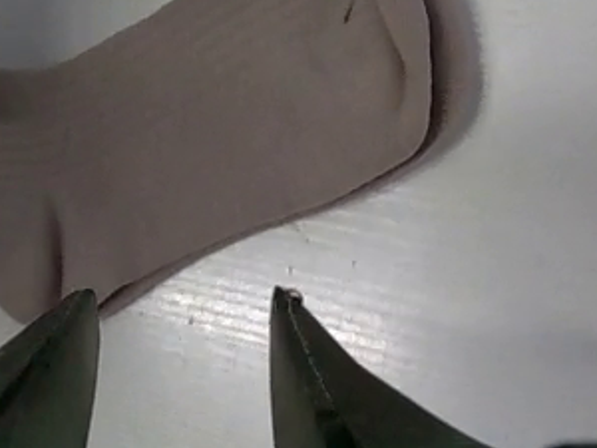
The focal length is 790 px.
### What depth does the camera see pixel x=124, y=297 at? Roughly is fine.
273 millimetres.

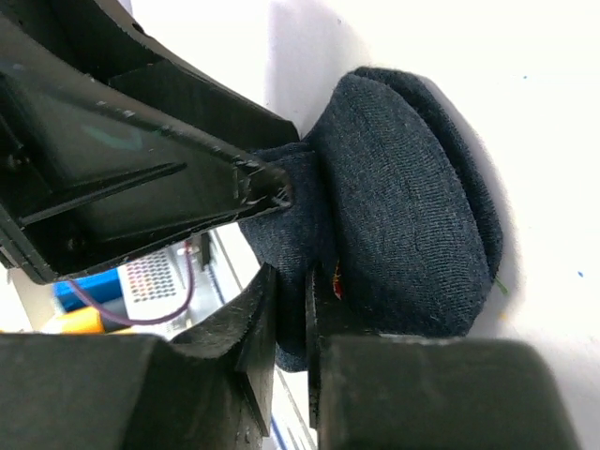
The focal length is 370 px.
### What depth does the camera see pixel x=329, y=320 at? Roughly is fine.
86 millimetres.

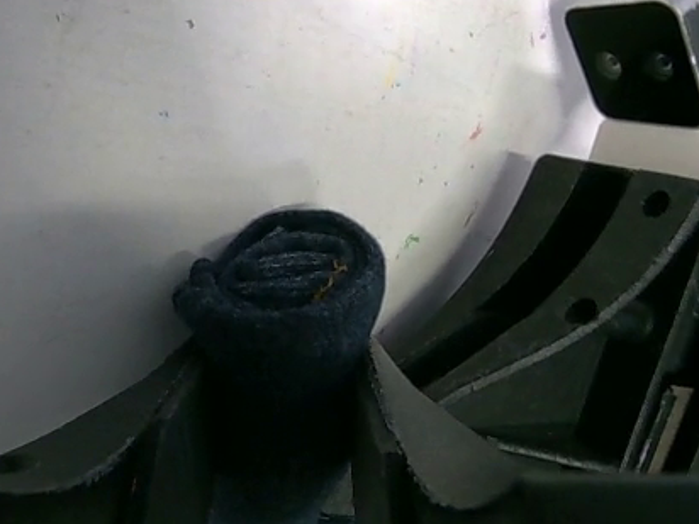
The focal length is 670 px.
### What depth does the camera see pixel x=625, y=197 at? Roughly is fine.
178 millimetres.

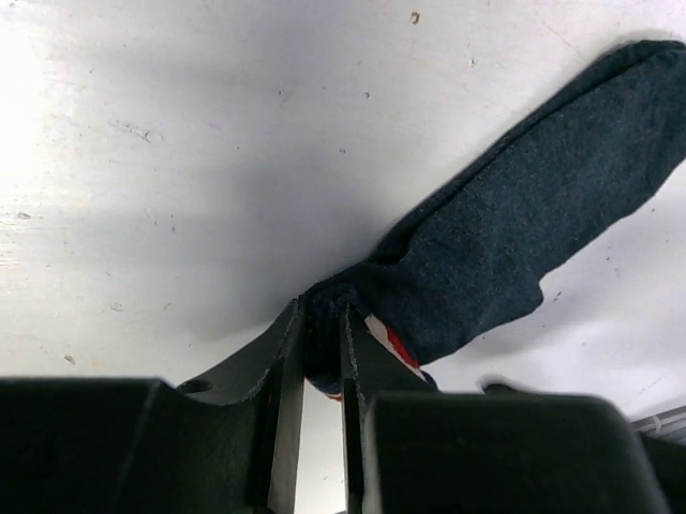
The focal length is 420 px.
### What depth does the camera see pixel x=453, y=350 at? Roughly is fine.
184 millimetres.

